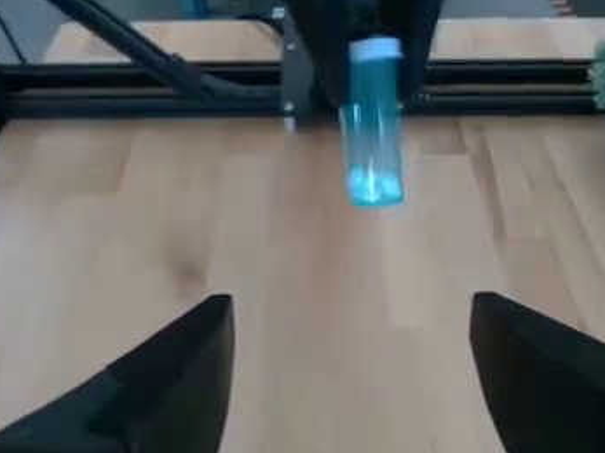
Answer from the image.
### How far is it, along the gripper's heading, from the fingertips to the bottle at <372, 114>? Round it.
Estimated 11 centimetres.

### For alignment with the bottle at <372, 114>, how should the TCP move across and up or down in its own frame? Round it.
Go 1 centimetre to the right and 2 centimetres up.

